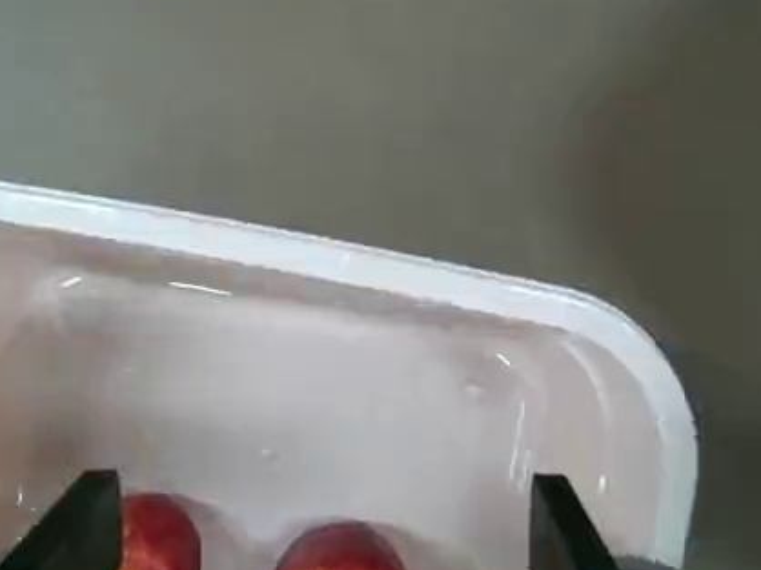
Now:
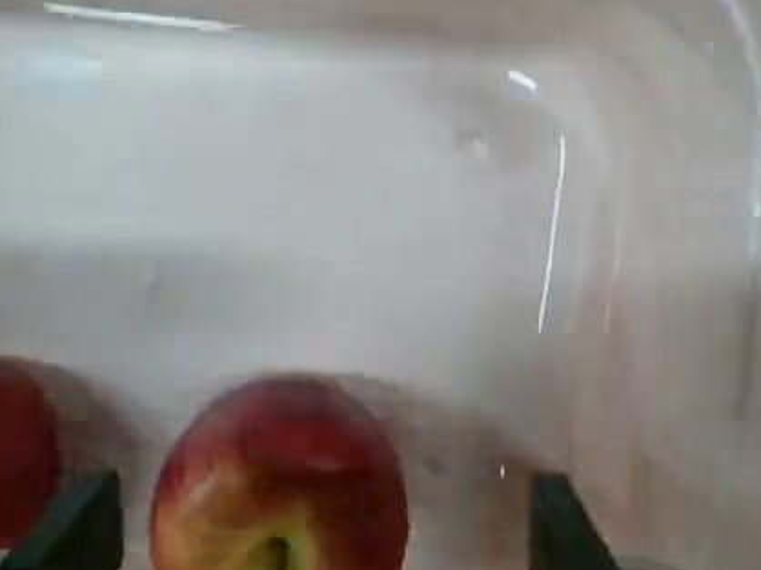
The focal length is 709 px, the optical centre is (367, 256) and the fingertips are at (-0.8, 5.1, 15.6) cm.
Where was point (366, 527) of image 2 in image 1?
out of view
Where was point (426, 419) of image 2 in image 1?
[430, 559]
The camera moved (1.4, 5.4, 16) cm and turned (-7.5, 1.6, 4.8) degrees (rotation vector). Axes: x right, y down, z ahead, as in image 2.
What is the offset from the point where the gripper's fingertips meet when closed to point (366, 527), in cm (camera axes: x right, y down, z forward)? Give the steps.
Match in image 1: out of view, so can't triangulate
Estimated depth ≈ 18.6 cm
Right of the camera = (x − centre x) × depth ÷ focal length = (366 − 367) × 18.6 ÷ 709 = 0.0 cm
Down from the camera = (y − centre y) × depth ÷ focal length = (527 − 256) × 18.6 ÷ 709 = 7.1 cm
Offset = (right, down, depth) − fingertips = (0.0, 7.1, 18.6) − (-0.8, 5.1, 15.6) = (0.8, 2.0, 3.0) cm
Between the fingers? no
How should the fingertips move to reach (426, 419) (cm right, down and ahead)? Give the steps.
Match in image 1: (430, 559)
Lens distortion: small
With the camera's turn undone = (430, 559) rotated by (7.5, -1.6, -4.8) degrees = (428, 449)
Disparity in y = 449 − 419 = 30 px
Pixels from centre = 449 − 256 = 193 px
Depth = (focal length × move down − pixels from centre × move ahead) ÷ disparity = (709 × 5.4 − 193 × 16) ÷ 30 = (3828.6 − 3088) ÷ 30 = 740.6 ÷ 30 = 24.7 cm
Right of the camera = (x − centre x) × depth ÷ focal length = (426 − 367) × 24.7 ÷ 709 = 2.1 cm
Down from the camera = (y − centre y) × depth ÷ focal length = (419 − 256) × 24.7 ÷ 709 = 5.7 cm
Offset = (right, down, depth) − fingertips = (2.1, 5.7, 24.7) − (-0.8, 5.1, 15.6) = (2.9, 0.6, 9.1) cm
Between the fingers? no
